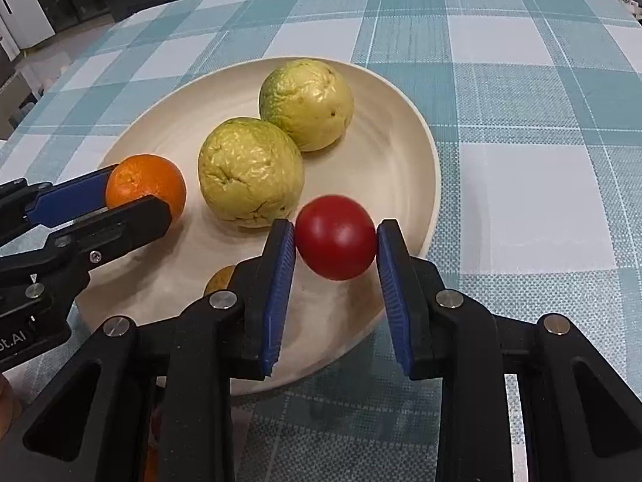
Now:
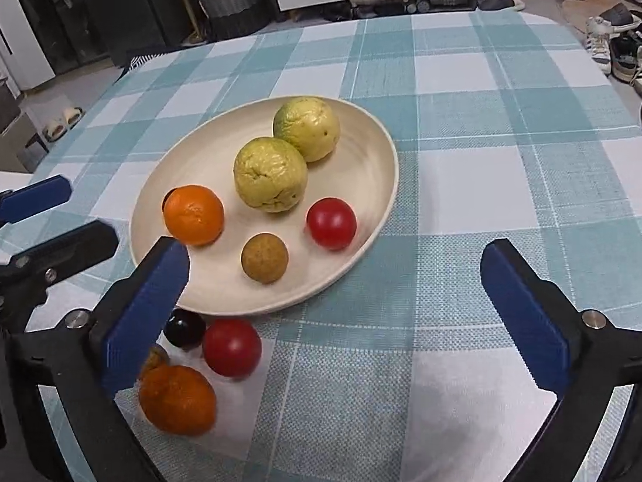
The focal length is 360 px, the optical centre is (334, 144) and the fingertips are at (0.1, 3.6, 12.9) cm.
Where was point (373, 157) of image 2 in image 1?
[398, 148]
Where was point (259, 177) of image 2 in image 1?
[230, 182]
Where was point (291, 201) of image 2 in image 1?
[278, 214]
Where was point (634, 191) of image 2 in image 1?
out of view
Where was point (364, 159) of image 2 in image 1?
[385, 150]
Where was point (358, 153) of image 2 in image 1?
[377, 141]
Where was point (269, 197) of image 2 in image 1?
[245, 210]
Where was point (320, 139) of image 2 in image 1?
[324, 121]
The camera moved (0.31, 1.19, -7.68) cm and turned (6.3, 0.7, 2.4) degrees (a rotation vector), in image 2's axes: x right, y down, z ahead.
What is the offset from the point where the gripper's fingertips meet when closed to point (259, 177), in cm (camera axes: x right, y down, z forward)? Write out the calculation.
Same point in image 1: (230, 182)
Lens distortion: small
Without the rotation = (230, 182) rotated by (-6.3, -0.7, -2.4) degrees = (226, 227)
Shift in y = 227 - 177 = 50 px
Pixels from centre = 227 - 144 = 83 px
Depth = (focal length * move down - pixels from centre * move ahead) / shift = (360 * 1.19 - 83 * (-7.68)) / 50 = (428.4 - (-637.44)) / 50 = 1065.84 / 50 = 21.3 cm
Right of the camera = (x - centre x) * depth / focal length = (259 - 334) * 21.3 / 360 = -4.4 cm
Down from the camera = (y - centre y) * depth / focal length = (177 - 144) * 21.3 / 360 = 2.0 cm
From the fingertips = (right, down, depth) - fingertips = (-4.4, 2.0, 21.3) - (0.1, 3.6, 12.9) = (-4.5, -1.6, 8.4) cm
Between the fingers? no
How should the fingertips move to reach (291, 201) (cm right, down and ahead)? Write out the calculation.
Same point in image 1: (278, 214)
Lens distortion: small
Without the rotation = (278, 214) rotated by (-6.3, -0.7, -2.4) degrees = (276, 259)
Shift in y = 259 - 201 = 58 px
Pixels from centre = 259 - 144 = 115 px
Depth = (focal length * move down - pixels from centre * move ahead) / shift = (360 * 1.19 - 115 * (-7.68)) / 58 = (428.4 - (-883.2)) / 58 = 1311.6 / 58 = 22.6 cm
Right of the camera = (x - centre x) * depth / focal length = (291 - 334) * 22.6 / 360 = -2.7 cm
Down from the camera = (y - centre y) * depth / focal length = (201 - 144) * 22.6 / 360 = 3.6 cm
From the fingertips = (right, down, depth) - fingertips = (-2.7, 3.6, 22.6) - (0.1, 3.6, 12.9) = (-2.8, 0.0, 9.7) cm
Between the fingers? no
